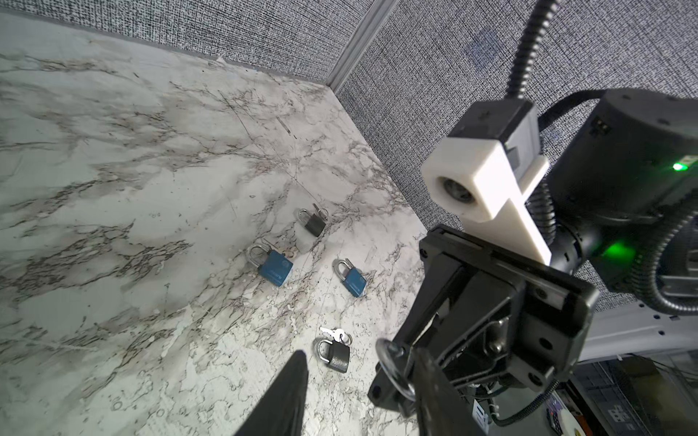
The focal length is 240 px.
To put a marker next to the black ribbed conduit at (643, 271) on the side nearest the small blue padlock at (275, 268), should it go on the right or left of the black ribbed conduit in the photo?
left
A point one quarter of the way from the small blue padlock at (275, 268) toward the black ribbed conduit lies on which side of the small blue padlock at (275, 268), left or right?
right
Were both items moved onto the same ray from the camera without changing their distances, which would be the occluder, the small dark padlock at (338, 355) or the black ribbed conduit?
the black ribbed conduit
To focus on the black ribbed conduit instead of the small dark padlock at (338, 355), should a photographer set the lens nearer or farther?
nearer
Rotating the picture 90 degrees counterclockwise, which would sit farther left, the black ribbed conduit or the small dark padlock at (338, 355)?
the black ribbed conduit
